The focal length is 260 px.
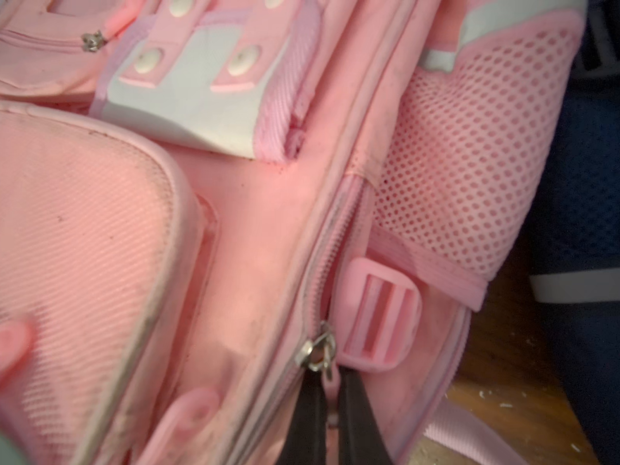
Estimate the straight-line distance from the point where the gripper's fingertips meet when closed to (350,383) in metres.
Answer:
0.021

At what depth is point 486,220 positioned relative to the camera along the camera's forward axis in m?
0.092

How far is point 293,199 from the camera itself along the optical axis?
88 millimetres

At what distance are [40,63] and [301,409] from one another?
0.227 meters

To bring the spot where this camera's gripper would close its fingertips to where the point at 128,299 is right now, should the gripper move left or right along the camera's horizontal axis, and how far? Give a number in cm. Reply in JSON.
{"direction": "left", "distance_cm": 5.3}

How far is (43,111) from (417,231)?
6.91 inches

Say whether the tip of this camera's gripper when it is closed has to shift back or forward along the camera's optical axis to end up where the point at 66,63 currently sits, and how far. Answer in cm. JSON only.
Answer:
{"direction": "forward", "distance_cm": 5.3}

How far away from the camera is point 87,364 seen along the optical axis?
0.242 ft

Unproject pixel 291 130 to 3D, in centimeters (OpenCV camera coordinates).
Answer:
(-0.6, -3.3, 9.1)

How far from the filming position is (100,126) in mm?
102

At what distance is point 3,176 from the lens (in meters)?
0.116

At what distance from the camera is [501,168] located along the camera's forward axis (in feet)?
0.290

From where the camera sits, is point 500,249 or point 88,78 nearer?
point 500,249

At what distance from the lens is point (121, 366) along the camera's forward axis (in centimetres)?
7.0

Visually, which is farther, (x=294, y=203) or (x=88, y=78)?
(x=88, y=78)

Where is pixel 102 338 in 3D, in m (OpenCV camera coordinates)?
(-0.060, 0.028, 0.075)

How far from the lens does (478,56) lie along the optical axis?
0.305ft

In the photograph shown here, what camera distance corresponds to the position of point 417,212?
97mm

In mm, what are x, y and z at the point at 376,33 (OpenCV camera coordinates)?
(23, -65, 91)

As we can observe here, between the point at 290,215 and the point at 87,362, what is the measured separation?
0.071m

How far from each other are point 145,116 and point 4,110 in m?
0.088

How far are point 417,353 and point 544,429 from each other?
0.094 m

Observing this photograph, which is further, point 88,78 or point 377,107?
point 88,78

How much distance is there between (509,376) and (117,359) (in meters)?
0.179

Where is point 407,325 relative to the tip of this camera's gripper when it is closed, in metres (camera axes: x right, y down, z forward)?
(0.037, -0.018, 0.004)
